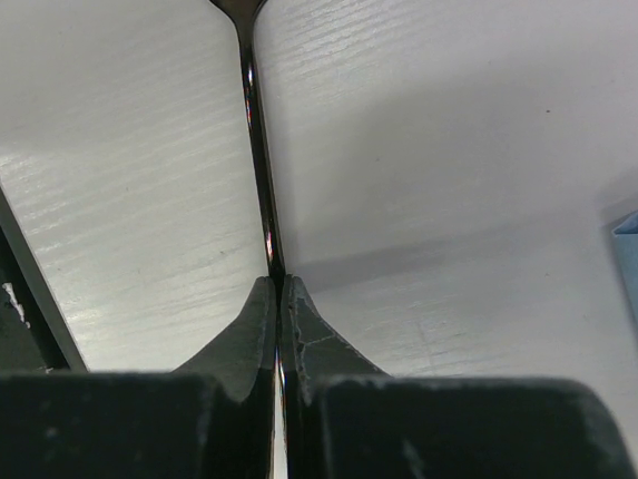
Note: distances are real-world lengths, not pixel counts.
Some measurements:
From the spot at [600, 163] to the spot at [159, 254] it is 13.1 cm.
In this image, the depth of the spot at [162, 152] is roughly 14.3 cm.
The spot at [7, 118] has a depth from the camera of 14.5 cm.
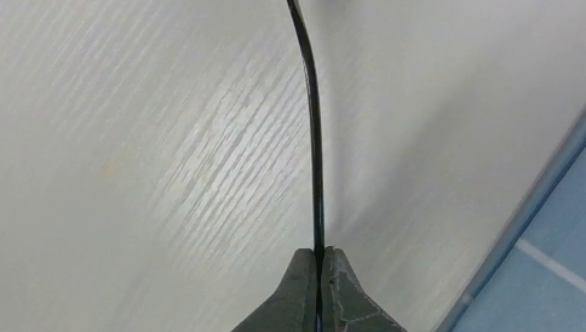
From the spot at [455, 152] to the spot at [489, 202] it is 1.8 cm.
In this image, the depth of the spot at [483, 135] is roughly 15.0 cm.
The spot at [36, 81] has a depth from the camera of 16.8 cm.
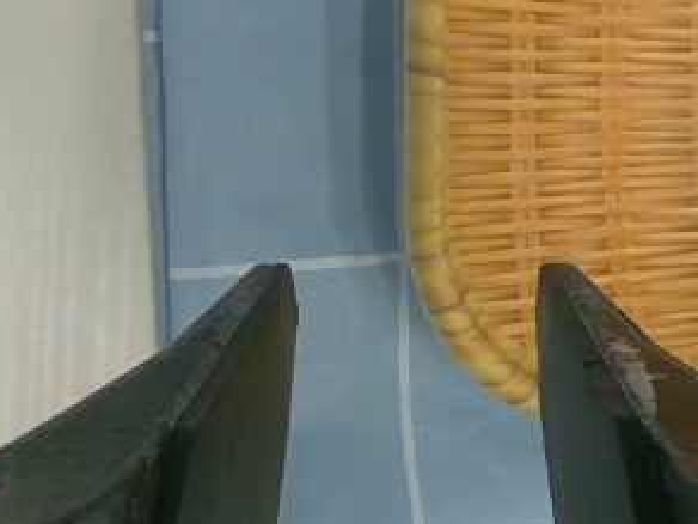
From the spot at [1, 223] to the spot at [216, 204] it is 5.1 cm.
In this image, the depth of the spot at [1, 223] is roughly 25.3 cm.
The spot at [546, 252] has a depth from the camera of 28.1 cm.
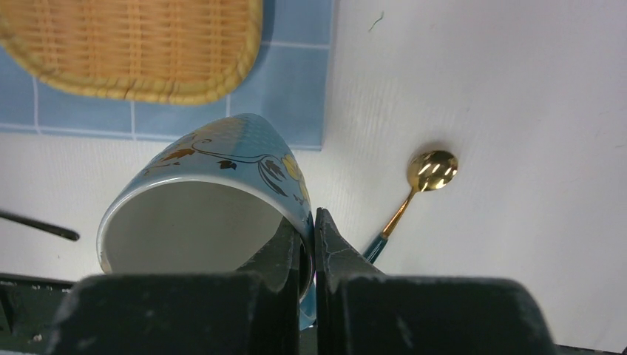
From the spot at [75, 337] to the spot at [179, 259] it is 13.0 cm.
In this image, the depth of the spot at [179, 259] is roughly 15.2 cm.
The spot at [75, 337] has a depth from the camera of 3.1 cm.
